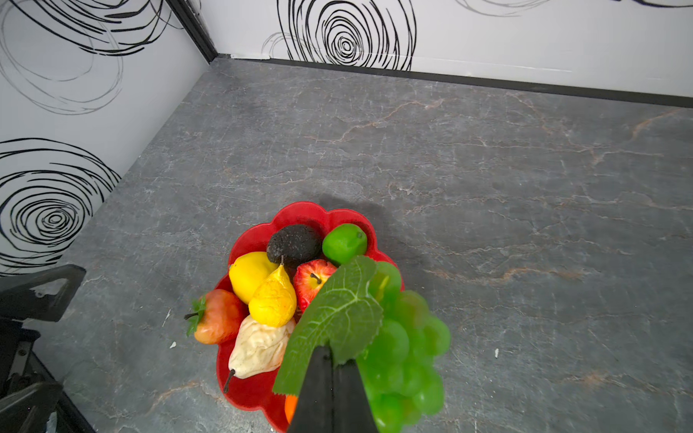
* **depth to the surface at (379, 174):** 17.0 in
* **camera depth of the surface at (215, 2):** 23.8 in
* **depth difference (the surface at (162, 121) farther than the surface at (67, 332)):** 9.4 in
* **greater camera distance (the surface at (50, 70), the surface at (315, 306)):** The surface at (50, 70)
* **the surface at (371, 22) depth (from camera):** 19.6 in
